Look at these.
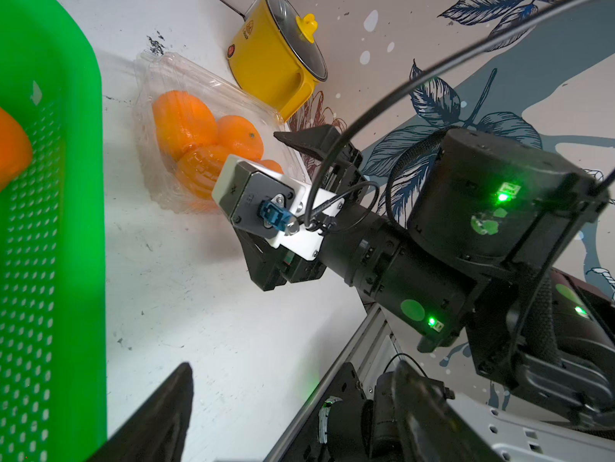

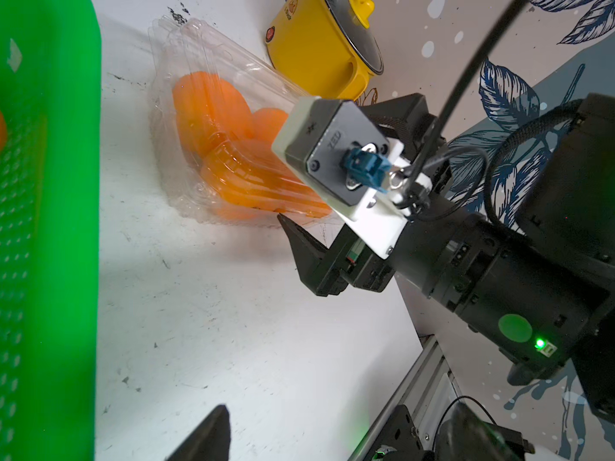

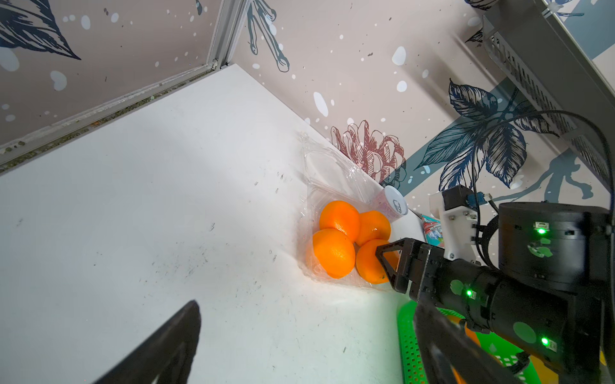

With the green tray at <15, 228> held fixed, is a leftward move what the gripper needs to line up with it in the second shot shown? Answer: yep
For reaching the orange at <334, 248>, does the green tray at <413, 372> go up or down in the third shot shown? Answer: up
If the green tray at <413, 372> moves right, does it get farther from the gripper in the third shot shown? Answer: yep
